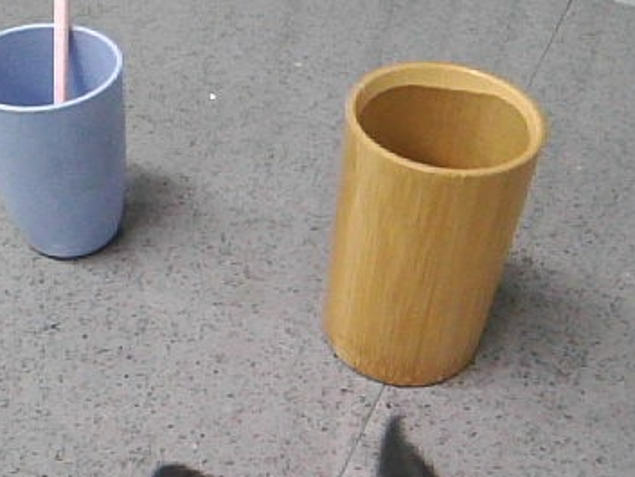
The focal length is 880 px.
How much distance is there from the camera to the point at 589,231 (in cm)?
52.4

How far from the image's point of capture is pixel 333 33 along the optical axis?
68.0cm

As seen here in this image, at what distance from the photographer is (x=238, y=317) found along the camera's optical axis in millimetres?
456

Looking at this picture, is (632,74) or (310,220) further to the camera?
(632,74)

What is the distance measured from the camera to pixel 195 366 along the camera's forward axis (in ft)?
1.409

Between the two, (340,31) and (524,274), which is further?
(340,31)

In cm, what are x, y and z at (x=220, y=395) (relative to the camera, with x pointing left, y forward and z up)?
(4.6, 41.7, -7.5)

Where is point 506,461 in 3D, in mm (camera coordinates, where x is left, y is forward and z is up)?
(-85, 400, -100)

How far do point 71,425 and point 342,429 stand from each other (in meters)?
0.125

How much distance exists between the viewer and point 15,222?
0.471 metres

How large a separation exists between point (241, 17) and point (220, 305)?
12.15 inches

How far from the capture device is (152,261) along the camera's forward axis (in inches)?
19.01

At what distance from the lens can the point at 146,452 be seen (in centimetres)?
39.1

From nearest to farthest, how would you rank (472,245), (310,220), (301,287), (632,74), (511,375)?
1. (472,245)
2. (511,375)
3. (301,287)
4. (310,220)
5. (632,74)

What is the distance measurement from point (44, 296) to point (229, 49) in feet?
0.887

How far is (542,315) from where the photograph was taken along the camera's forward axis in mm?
470

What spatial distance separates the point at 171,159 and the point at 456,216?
25.0 centimetres

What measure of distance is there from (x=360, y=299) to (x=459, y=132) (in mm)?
89

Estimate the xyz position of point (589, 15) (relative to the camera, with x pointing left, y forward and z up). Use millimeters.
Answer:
(-211, 718, 173)

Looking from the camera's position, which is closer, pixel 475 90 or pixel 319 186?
pixel 475 90

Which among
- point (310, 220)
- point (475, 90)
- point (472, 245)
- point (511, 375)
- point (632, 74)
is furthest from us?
point (632, 74)

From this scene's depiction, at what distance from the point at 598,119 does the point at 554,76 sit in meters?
0.056

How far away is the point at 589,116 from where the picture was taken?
0.613 m
